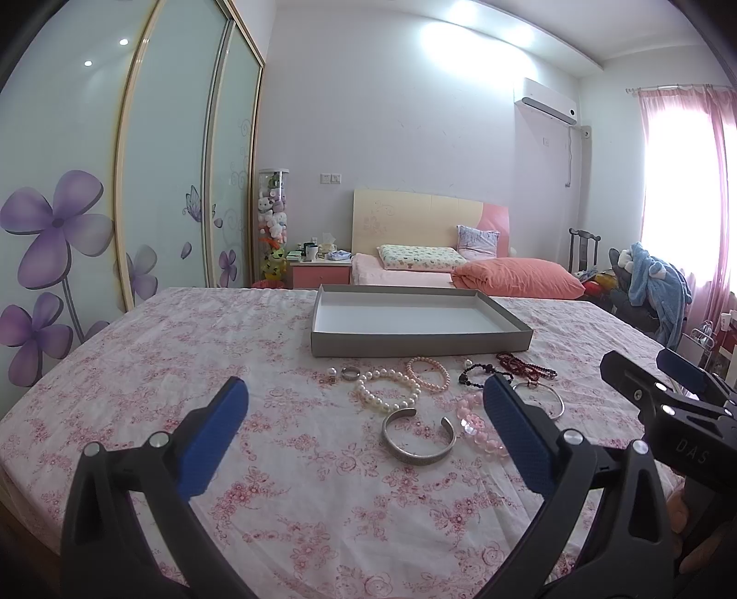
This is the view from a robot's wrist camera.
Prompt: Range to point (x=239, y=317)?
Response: 44.5 centimetres

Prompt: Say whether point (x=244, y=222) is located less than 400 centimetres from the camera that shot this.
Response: yep

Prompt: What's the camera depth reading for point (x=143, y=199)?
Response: 80.7 centimetres

